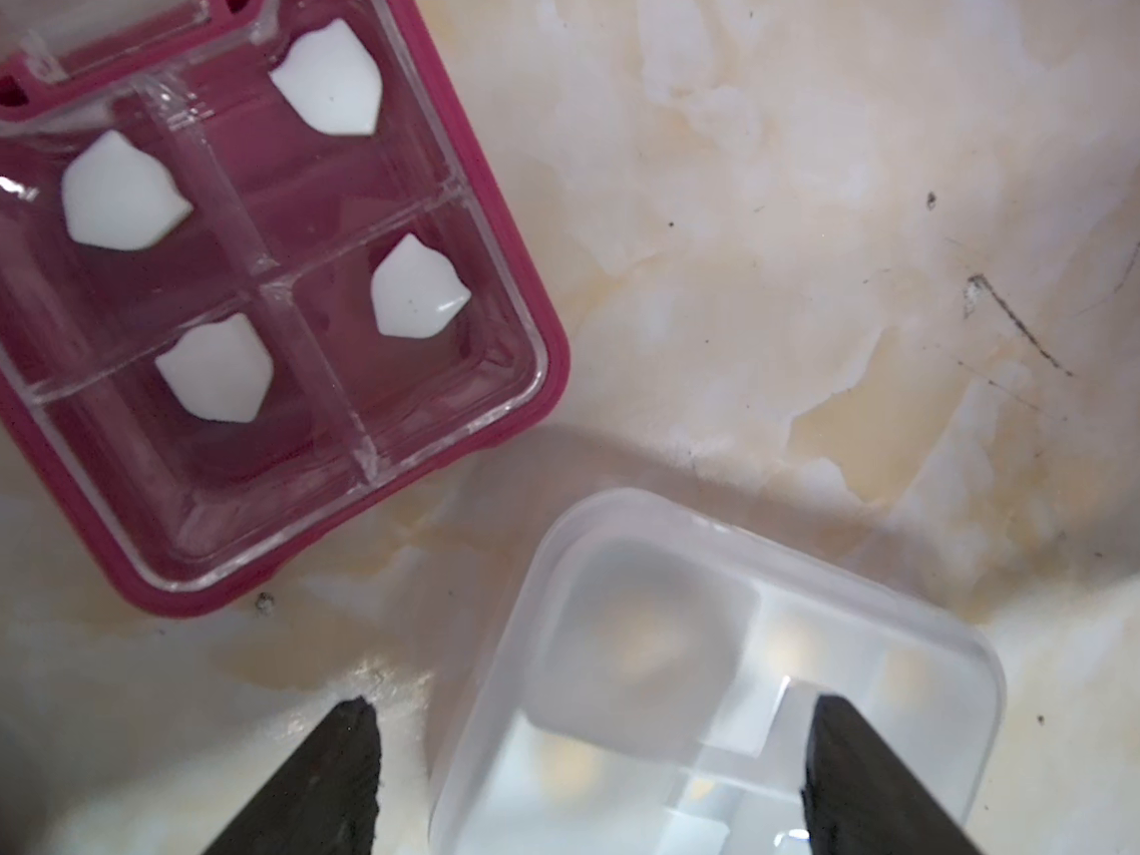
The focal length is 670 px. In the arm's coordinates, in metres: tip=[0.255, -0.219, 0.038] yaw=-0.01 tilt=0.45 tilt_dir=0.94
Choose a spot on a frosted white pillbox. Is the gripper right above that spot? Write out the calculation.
Frosted white pillbox: pixel (709, 722)
Going straight down, the gripper lands at: (566, 714)
Gap right in the picture ≈ 0.024 m
Gap up in the picture ≈ -0.005 m
Picture right, in the arm's axes = (cos(yaw), sin(yaw)) = (cos(-0.01), sin(-0.01)) = (1.000, -0.010)
Picture up, in the arm's axes = (-sin(yaw), cos(yaw)) = (0.010, 1.000)
Move = gap right × picture right + gap up × picture up = 0.024 × (1.000, -0.010) + (-0.005) × (0.010, 1.000) = (0.024, -0.005) m
Target = tip + move = (0.255, -0.219) + (0.024, -0.005) = (0.279, -0.224) m
Distance to move = √(0.024² + (-0.005)²) = 0.025 m
Lined up (within 0.02 m)? 0.025 ≥ 0.02, so no
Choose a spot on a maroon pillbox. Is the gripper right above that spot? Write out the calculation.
Maroon pillbox: pixel (218, 275)
Going straight down, the gripper lands at: (566, 714)
Gap right in the picture ≈ -0.047 m
Gap up in the picture ≈ 0.063 m
Picture right, in the arm's axes = (cos(yaw), sin(yaw)) = (cos(-0.01), sin(-0.01)) = (1.000, -0.010)
Picture up, in the arm's axes = (-sin(yaw), cos(yaw)) = (0.010, 1.000)
Move = gap right × picture right + gap up × picture up = -0.047 × (1.000, -0.010) + 0.063 × (0.010, 1.000) = (-0.046, 0.063) m
Target = tip + move = (0.255, -0.219) + (-0.046, 0.063) = (0.209, -0.156) m
Distance to move = √((-0.046)² + 0.063²) = 0.078 m
Lined up (within 0.02 m)? 0.078 ≥ 0.02, so no
